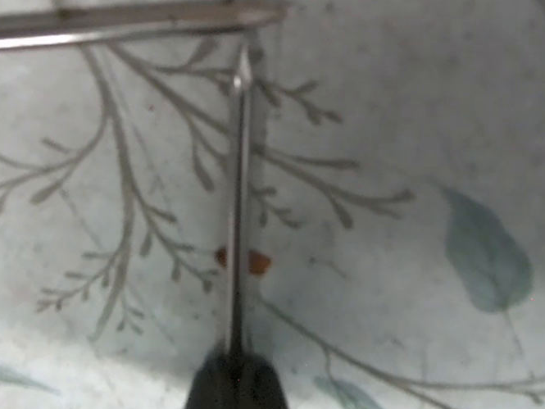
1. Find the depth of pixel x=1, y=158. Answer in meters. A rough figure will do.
It's about 0.07 m away.
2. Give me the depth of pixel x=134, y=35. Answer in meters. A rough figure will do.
Close to 0.06 m.
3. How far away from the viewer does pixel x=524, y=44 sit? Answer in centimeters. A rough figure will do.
6 cm.
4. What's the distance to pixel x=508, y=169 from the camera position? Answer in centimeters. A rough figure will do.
Around 8 cm.
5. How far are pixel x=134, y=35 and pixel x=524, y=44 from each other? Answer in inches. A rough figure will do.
Straight line: 2 in.
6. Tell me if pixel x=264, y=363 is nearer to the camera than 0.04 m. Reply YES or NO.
NO
